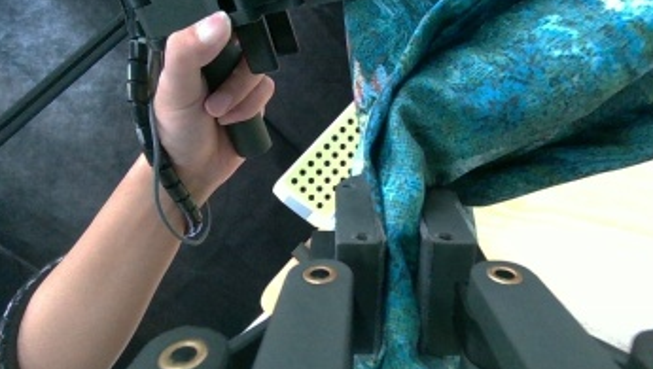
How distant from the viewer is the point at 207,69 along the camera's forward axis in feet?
0.799

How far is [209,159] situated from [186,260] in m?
1.032

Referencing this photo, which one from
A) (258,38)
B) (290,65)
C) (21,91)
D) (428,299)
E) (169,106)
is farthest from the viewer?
(290,65)

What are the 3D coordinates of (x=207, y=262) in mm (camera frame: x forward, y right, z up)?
(1254, -354, -233)

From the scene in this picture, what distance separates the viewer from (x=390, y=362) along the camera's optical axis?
3.40 inches

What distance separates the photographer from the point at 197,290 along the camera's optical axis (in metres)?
1.261

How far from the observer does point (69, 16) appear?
101.5cm

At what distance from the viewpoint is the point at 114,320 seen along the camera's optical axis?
30.0 centimetres

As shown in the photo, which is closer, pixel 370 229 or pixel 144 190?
pixel 370 229

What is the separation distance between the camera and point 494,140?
0.096m

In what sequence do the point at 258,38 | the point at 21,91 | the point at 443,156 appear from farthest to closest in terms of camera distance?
the point at 21,91, the point at 258,38, the point at 443,156

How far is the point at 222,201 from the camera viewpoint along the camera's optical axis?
4.074ft

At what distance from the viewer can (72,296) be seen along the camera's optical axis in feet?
0.953

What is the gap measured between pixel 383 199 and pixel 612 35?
0.061 m

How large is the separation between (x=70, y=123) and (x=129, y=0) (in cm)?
98.0

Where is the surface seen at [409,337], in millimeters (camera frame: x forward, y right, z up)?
(84, 17, -32)

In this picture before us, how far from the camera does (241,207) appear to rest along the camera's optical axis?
126.8 cm

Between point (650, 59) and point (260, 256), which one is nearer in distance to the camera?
point (650, 59)

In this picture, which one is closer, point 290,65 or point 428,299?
point 428,299

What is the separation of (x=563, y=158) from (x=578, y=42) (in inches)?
1.71

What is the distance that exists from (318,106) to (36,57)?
0.723 m

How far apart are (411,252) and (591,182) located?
269 millimetres

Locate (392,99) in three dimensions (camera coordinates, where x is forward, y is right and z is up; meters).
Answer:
(0.103, 0.017, 0.021)
